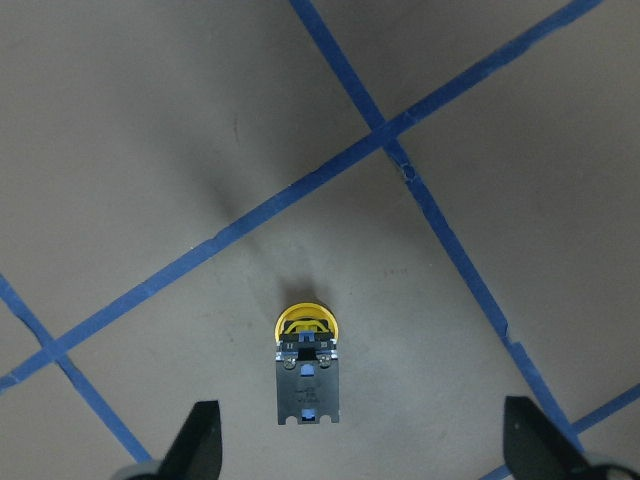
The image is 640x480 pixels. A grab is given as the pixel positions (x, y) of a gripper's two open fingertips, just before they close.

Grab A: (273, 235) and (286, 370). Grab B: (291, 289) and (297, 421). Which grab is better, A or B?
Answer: B

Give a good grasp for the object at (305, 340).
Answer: [[259, 359], [354, 357]]

